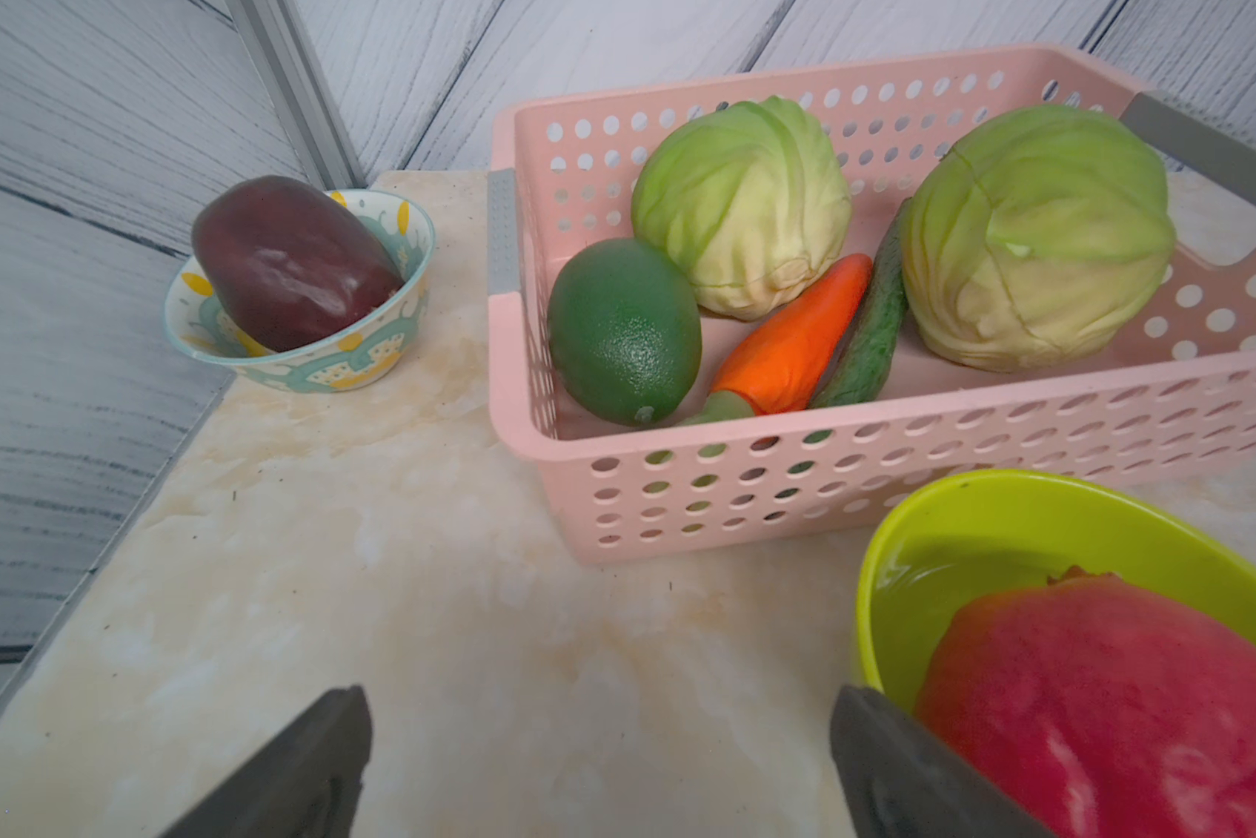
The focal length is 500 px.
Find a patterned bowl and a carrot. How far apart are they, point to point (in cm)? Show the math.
Patterned bowl: pixel (353, 357), depth ≈ 20.9 cm
Carrot: pixel (772, 369), depth ≈ 19.8 cm
Gap across the image ≈ 17.2 cm
Depth gap = 20.9 - 19.8 = 1.1 cm
Straight-line distance = sqrt(gap across the image^2 + depth gap^2) = sqrt(17.2^2 + 1.1^2) = 17.2 cm
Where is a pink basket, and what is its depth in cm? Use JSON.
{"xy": [1168, 406], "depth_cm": 13.6}
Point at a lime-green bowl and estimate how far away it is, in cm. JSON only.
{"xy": [990, 530], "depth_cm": 15.0}
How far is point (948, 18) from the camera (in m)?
0.306
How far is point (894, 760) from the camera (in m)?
0.073
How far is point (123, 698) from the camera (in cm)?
16.8
